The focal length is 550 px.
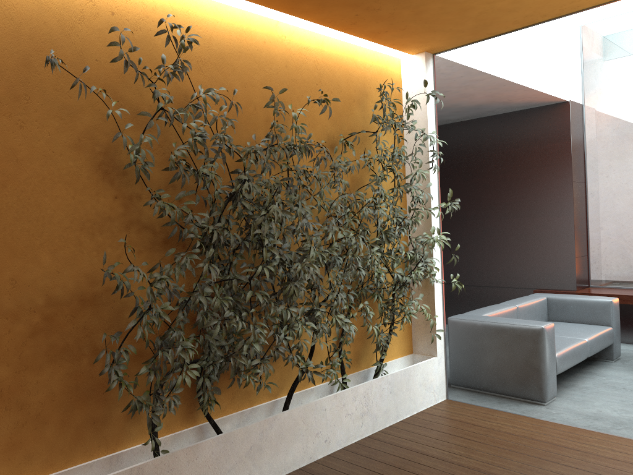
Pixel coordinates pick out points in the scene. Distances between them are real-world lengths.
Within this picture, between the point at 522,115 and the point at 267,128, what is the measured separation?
4821 millimetres

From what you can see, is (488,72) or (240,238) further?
(488,72)

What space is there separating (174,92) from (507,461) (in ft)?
10.1

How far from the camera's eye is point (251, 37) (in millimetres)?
3636

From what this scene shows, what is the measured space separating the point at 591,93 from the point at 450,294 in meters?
3.34

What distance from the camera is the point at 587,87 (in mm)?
7176

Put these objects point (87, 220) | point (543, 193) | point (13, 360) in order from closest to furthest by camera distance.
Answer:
1. point (13, 360)
2. point (87, 220)
3. point (543, 193)

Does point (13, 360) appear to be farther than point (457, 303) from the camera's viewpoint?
No

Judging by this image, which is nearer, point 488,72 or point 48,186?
point 48,186

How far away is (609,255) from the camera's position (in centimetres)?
708

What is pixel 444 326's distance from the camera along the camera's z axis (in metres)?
4.76

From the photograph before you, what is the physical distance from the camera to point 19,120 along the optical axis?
2.63 metres

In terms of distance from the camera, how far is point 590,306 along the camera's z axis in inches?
231

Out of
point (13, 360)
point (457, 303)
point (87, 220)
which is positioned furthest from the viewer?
point (457, 303)

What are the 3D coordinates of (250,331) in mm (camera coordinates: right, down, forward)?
(-354, 499, 2923)

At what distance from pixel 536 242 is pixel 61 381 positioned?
6196 mm

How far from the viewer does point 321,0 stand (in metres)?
3.50

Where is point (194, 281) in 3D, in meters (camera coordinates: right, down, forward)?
(-0.73, 0.26, 3.29)

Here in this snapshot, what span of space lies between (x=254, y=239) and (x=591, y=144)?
18.8ft

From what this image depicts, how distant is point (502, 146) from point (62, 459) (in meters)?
6.57

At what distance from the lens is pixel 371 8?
3.66 m

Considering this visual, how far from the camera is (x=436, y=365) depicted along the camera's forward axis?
4.68m

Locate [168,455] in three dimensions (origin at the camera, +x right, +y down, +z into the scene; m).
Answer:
(-0.78, 1.14, 2.87)
